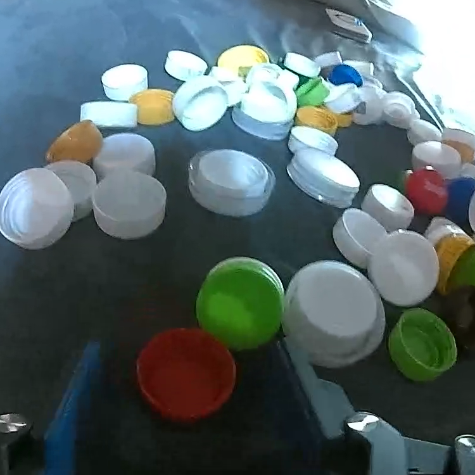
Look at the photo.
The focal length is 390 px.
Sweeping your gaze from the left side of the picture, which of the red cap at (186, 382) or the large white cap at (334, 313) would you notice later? the large white cap
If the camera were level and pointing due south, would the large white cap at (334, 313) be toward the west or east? west
